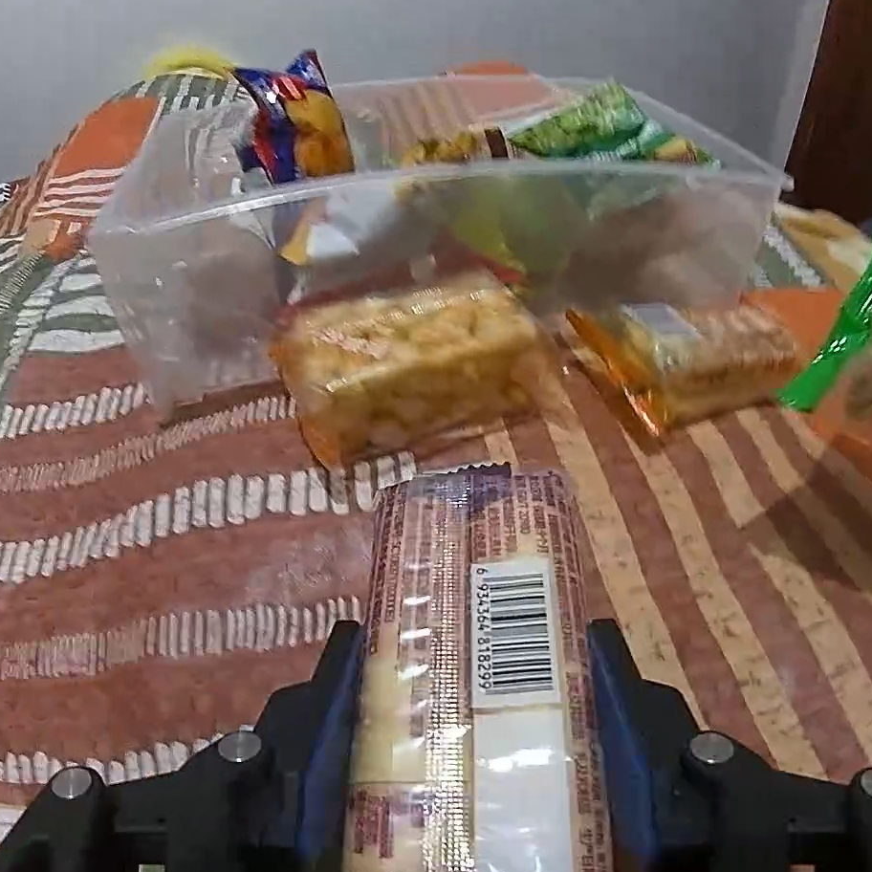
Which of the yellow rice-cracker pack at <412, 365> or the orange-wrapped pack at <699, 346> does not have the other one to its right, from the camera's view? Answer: the orange-wrapped pack
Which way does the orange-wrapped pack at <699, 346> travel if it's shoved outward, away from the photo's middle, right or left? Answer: right
